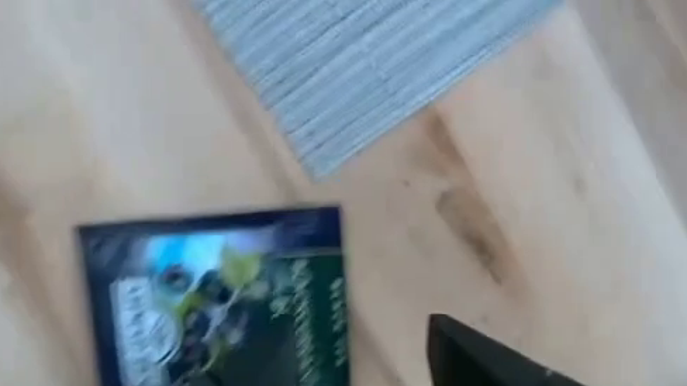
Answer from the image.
Query: How far off is the dark tea sachet seen at (220, 316) from the hand's fingertips, in centimeters?
Result: 5 centimetres
